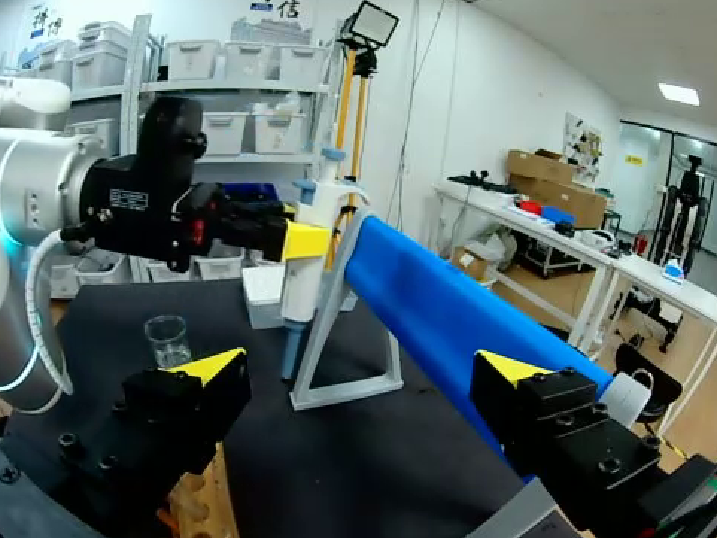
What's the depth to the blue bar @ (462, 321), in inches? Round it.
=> 7 inches.
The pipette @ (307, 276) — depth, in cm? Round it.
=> 25 centimeters.
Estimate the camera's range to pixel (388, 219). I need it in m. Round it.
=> 2.68 meters.
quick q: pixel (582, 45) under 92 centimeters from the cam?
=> Nope.
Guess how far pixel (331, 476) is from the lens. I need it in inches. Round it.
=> 12 inches.
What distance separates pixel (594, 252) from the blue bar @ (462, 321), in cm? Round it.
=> 159 centimeters.
